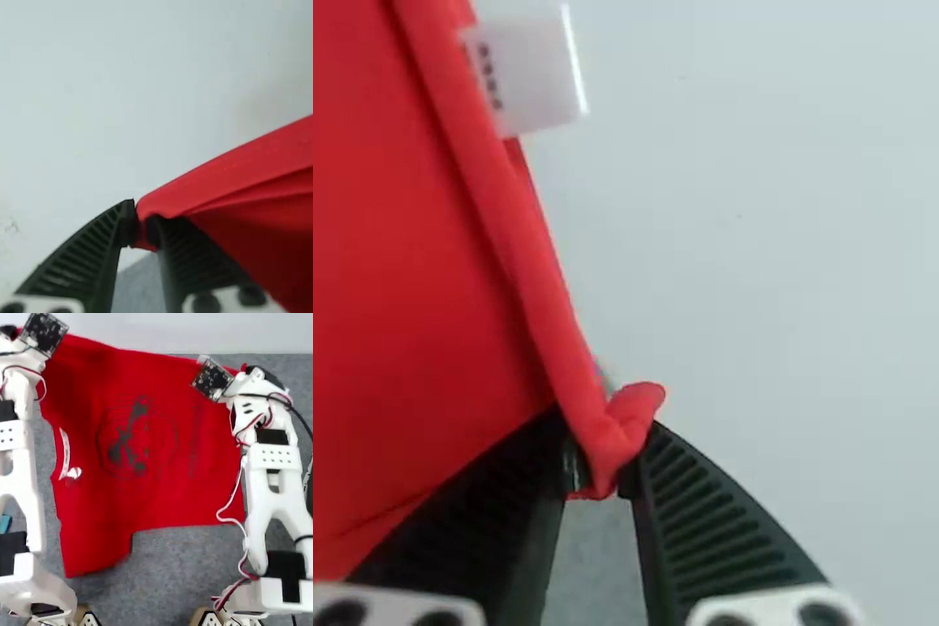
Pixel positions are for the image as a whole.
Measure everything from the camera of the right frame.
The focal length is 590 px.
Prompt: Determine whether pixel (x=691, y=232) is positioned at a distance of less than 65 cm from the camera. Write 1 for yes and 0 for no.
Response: 1

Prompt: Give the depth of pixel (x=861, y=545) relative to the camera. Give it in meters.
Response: 0.361 m

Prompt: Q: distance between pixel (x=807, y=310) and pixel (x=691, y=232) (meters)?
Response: 0.082 m

